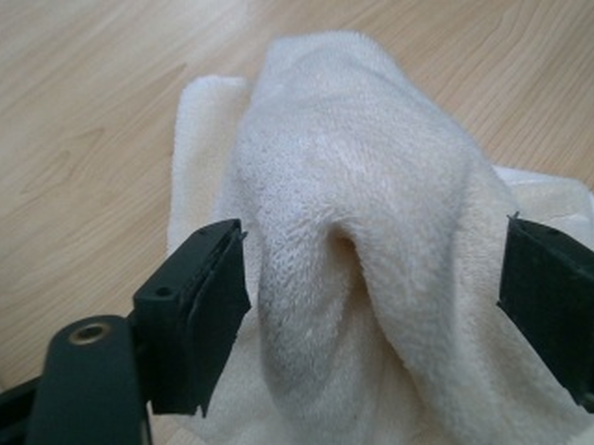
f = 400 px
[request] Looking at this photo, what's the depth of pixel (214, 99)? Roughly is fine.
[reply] approx. 0.26 meters
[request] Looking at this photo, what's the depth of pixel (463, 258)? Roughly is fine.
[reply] approx. 0.13 meters
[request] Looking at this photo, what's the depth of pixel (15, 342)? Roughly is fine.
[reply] approx. 0.22 meters
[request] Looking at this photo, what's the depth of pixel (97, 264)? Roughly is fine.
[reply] approx. 0.23 meters
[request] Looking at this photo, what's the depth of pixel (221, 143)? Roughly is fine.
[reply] approx. 0.25 meters
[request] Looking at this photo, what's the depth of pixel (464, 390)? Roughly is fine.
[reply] approx. 0.13 meters
